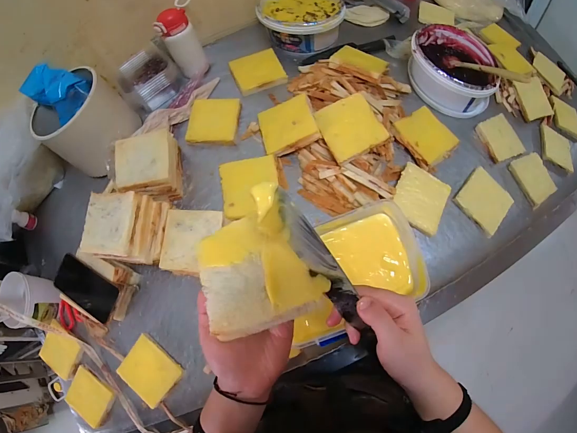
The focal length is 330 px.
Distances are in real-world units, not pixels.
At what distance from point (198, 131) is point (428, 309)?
21.73 inches

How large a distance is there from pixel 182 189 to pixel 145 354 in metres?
0.336

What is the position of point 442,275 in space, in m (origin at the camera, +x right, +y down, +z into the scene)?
(0.286, 0.098, 0.545)

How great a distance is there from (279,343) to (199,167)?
1.499ft

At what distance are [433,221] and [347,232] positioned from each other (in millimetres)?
170

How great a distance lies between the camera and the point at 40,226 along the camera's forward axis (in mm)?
648

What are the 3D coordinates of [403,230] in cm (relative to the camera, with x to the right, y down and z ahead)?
(18.9, 1.7, 51.0)

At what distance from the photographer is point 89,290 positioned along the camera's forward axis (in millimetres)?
847

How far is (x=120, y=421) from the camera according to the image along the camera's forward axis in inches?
19.39

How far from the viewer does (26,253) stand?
25.02 inches

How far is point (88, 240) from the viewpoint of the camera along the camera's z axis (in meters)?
0.484

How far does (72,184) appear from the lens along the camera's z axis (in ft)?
2.216

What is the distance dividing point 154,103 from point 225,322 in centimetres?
62.7

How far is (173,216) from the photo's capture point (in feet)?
1.814

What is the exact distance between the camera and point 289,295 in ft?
0.883

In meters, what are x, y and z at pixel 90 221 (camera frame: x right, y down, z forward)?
(-0.343, -0.002, 0.492)

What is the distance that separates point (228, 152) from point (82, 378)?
569 mm

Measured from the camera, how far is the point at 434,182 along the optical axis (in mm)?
570
